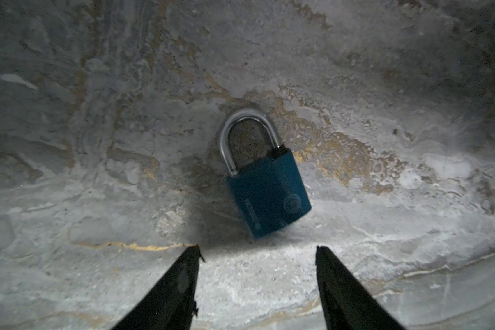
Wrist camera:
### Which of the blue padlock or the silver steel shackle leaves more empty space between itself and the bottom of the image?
the silver steel shackle

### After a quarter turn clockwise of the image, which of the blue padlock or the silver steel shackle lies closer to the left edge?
the blue padlock

